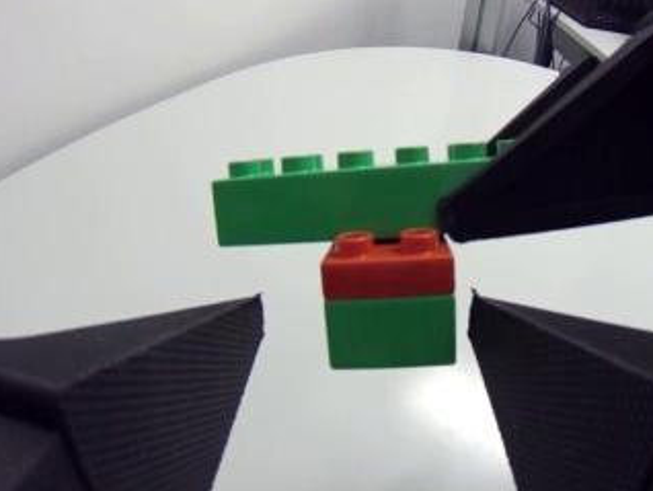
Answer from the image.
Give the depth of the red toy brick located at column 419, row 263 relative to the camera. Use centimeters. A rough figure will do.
10 centimeters
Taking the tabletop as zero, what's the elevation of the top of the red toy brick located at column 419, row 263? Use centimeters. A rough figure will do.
22 centimeters
